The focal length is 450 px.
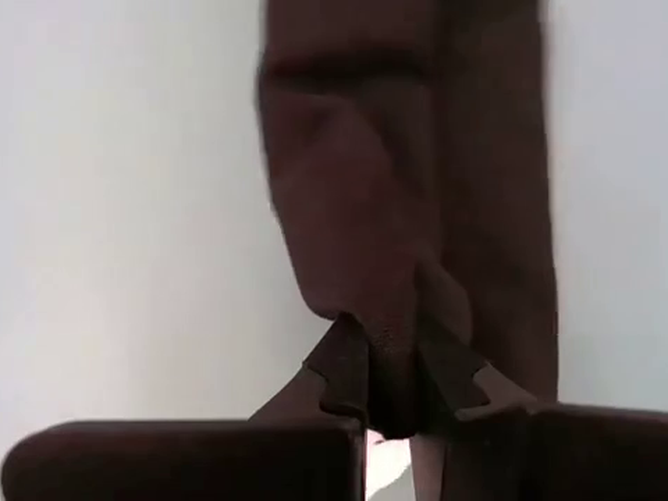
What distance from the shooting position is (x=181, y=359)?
17.7 cm

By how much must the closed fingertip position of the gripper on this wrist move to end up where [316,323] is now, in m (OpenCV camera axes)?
(-0.015, 0.008, 0.056)

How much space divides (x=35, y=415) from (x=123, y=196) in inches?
4.07

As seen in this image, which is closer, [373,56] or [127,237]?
[373,56]

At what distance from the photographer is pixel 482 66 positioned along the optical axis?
13.5cm

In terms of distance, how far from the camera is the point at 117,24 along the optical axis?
18.5cm

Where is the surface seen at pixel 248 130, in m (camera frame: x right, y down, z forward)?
(-0.033, -0.046, 0.172)

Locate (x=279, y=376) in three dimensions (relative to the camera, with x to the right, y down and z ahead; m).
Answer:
(-0.021, 0.047, 0.168)

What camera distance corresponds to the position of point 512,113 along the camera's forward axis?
13.7 cm

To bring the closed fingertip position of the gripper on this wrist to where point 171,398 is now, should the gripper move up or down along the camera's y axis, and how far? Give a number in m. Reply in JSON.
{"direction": "down", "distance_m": 0.040}

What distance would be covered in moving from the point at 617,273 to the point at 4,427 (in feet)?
0.82

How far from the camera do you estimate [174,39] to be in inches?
7.05

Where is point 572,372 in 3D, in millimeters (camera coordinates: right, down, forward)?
(77, 39, 146)

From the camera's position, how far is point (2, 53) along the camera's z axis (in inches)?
7.77

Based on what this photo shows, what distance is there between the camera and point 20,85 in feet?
0.64

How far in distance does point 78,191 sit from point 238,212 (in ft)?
0.24

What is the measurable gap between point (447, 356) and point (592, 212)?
3.82 inches

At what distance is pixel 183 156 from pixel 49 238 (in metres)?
0.07

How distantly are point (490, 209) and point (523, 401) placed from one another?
0.08 m

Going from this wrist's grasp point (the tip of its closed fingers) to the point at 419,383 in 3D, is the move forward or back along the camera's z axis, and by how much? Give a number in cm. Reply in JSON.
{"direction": "back", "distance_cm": 3.0}

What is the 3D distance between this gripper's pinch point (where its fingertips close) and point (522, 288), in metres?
0.05

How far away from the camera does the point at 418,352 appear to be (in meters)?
0.08

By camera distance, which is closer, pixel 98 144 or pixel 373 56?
pixel 373 56

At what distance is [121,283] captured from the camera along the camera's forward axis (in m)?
0.18
